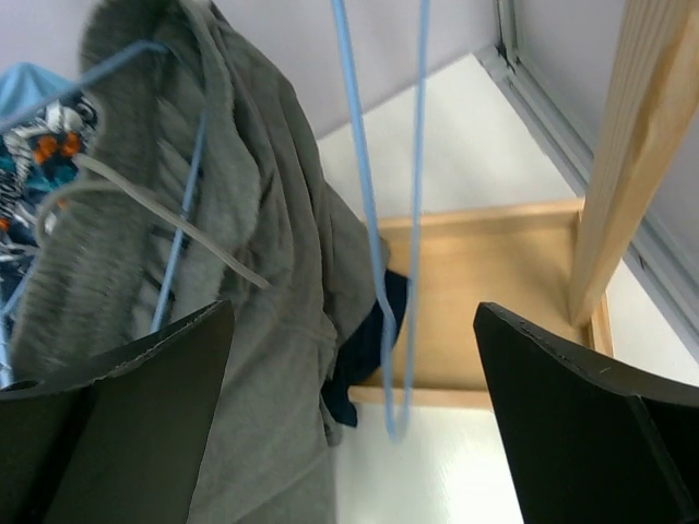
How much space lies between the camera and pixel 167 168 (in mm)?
281

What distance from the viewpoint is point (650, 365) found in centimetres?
45.2

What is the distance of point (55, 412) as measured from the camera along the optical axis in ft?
0.21

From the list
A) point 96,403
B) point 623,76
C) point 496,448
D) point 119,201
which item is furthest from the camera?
point 496,448

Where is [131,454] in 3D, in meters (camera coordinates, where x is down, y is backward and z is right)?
(0.038, -0.085, -0.045)

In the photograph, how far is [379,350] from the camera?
21.75 inches

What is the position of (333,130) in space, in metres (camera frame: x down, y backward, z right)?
(-0.229, -0.728, -0.036)

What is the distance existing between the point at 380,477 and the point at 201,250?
0.39m

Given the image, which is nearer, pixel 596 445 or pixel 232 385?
pixel 596 445

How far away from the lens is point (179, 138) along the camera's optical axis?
0.29m

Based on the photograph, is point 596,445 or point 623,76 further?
point 623,76

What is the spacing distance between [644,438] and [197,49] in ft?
1.07

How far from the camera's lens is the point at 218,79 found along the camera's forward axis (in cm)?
27.5

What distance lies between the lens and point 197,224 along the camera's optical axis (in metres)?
0.28

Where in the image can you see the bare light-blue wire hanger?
(372, 218)

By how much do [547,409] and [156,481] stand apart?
90 mm

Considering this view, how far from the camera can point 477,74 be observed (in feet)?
2.16

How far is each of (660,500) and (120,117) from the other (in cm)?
28.7
